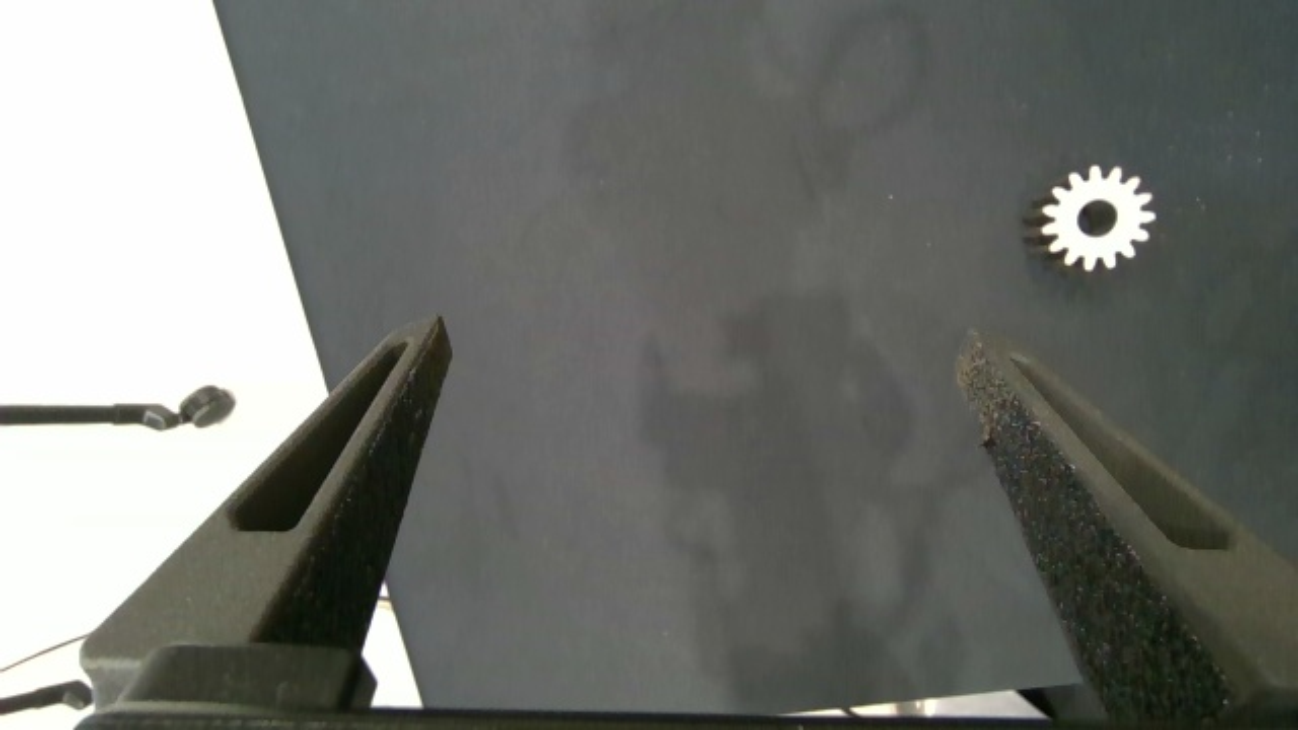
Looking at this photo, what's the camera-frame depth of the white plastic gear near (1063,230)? 272 millimeters or so.
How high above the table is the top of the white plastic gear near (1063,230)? It reaches 27 millimeters.
